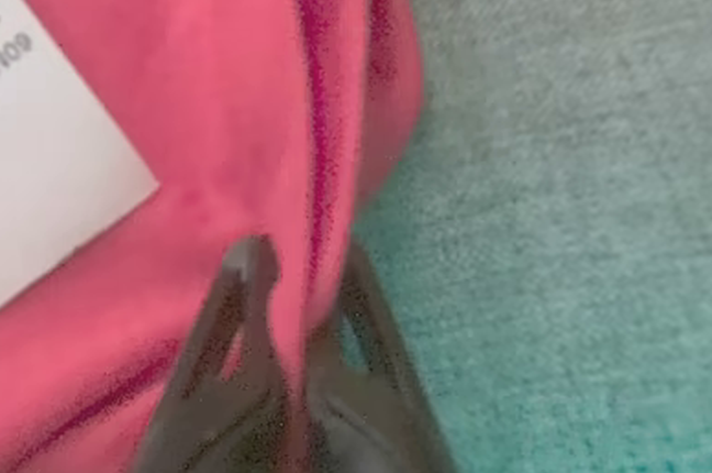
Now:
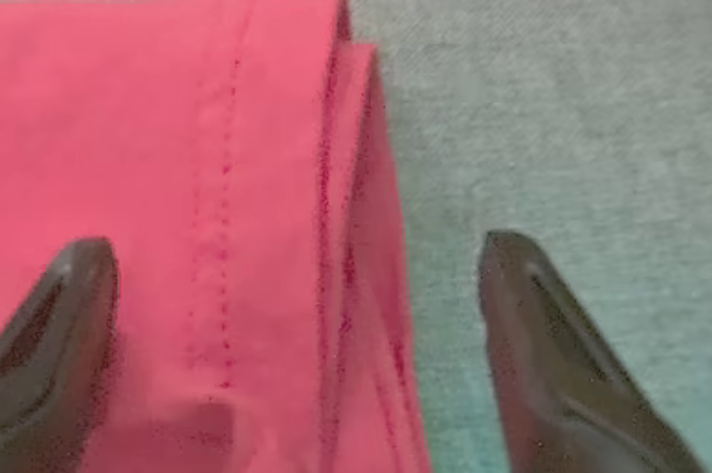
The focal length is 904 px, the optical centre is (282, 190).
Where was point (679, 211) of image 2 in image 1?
out of view
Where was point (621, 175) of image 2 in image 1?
out of view
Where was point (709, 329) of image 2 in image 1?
out of view
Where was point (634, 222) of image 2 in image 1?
out of view
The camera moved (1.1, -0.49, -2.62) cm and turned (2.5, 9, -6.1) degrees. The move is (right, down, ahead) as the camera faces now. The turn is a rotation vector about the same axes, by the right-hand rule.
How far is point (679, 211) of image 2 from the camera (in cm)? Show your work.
Same point in image 1: out of view, so can't triangulate
Depth by eye ≈ 13.3 cm
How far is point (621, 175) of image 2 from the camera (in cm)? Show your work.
Same point in image 1: out of view, so can't triangulate
Depth by eye ≈ 13.6 cm
